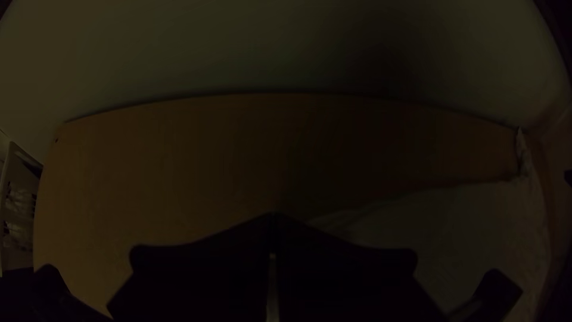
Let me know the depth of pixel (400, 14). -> Its depth is about 11.1 cm.
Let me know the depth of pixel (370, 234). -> Its depth is about 11.7 cm.
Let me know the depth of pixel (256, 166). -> Its depth is about 15.0 cm.
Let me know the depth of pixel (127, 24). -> Its depth is about 10.5 cm.
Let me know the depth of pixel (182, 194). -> Its depth is about 14.2 cm.
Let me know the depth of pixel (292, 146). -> Its depth is about 15.7 cm.
